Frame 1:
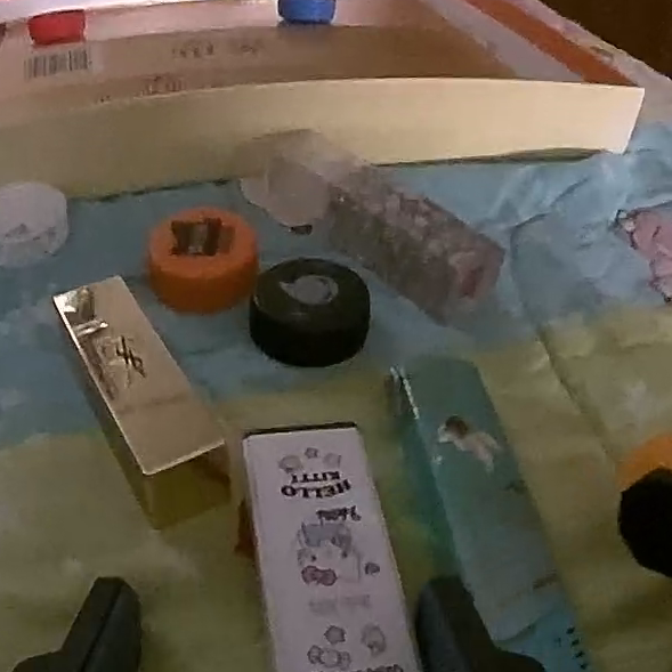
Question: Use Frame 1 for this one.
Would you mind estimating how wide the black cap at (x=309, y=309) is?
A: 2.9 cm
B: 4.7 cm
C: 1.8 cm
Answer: A

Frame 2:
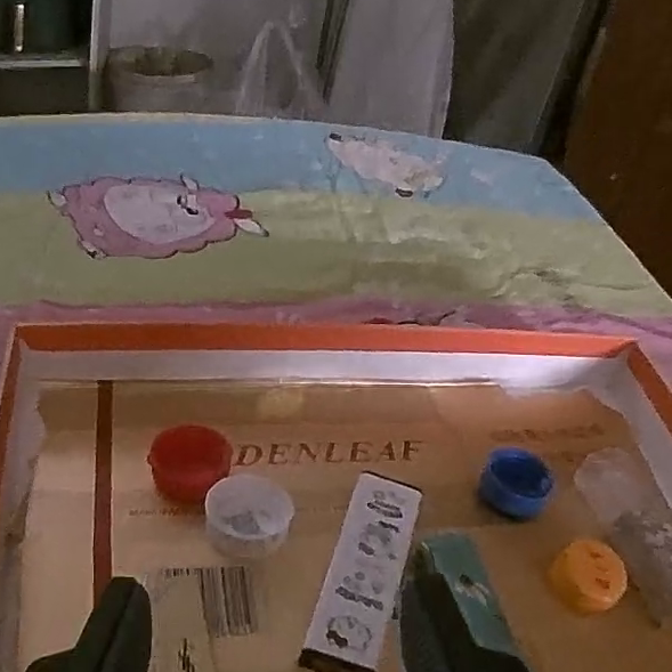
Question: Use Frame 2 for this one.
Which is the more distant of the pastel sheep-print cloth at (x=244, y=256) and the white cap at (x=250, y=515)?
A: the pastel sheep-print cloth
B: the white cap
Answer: A

